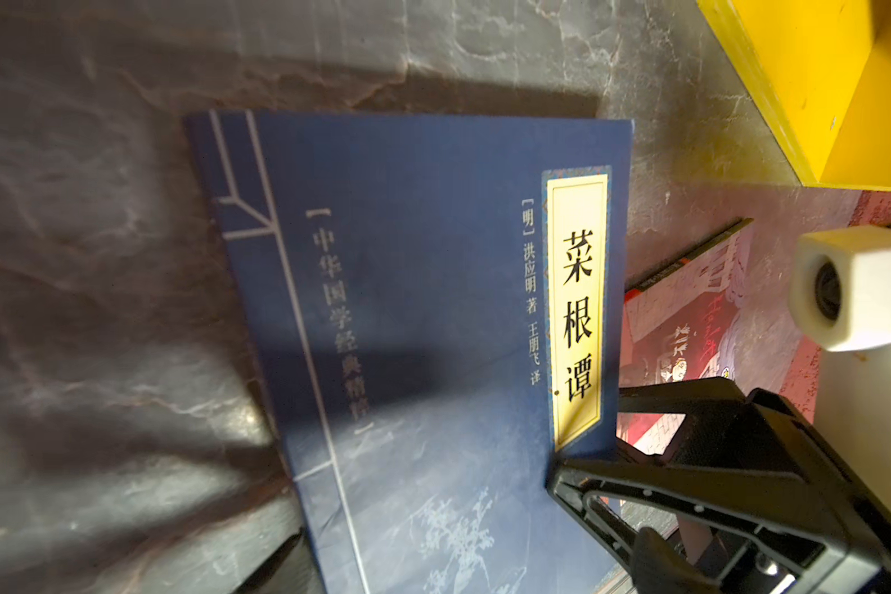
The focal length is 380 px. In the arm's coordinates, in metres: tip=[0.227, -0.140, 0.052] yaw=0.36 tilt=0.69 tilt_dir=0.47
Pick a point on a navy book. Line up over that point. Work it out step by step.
Navy book: at (426, 242)
Where the gripper would land: (417, 497)
Offset right in the picture ≈ 0.009 m
Offset up in the picture ≈ 0.067 m
Picture right, in the arm's axes = (cos(yaw), sin(yaw)) = (cos(0.36), sin(0.36)) = (0.936, 0.352)
Picture up, in the arm's axes = (-sin(yaw), cos(yaw)) = (-0.352, 0.936)
Move = offset right × picture right + offset up × picture up = 0.009 × (0.936, 0.352) + 0.067 × (-0.352, 0.936) = (-0.015, 0.066) m
Target = tip + move = (0.227, -0.140) + (-0.015, 0.066) = (0.212, -0.074) m
Distance to move = √((-0.015)² + 0.066²) = 0.068 m
Lined up to begin with (within 0.02 m)? 0.068 ≥ 0.02, so no
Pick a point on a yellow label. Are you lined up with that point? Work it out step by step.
Yellow label: at (579, 193)
Where the gripper would land: (417, 497)
Offset right in the picture ≈ 0.068 m
Offset up in the picture ≈ 0.076 m
Picture right, in the arm's axes = (cos(yaw), sin(yaw)) = (cos(0.36), sin(0.36)) = (0.936, 0.352)
Picture up, in the arm's axes = (-sin(yaw), cos(yaw)) = (-0.352, 0.936)
Move = offset right × picture right + offset up × picture up = 0.068 × (0.936, 0.352) + 0.076 × (-0.352, 0.936) = (0.037, 0.095) m
Target = tip + move = (0.227, -0.140) + (0.037, 0.095) = (0.264, -0.045) m
Distance to move = √(0.037² + 0.095²) = 0.102 m
Lined up (within 0.02 m)? 0.102 ≥ 0.02, so no
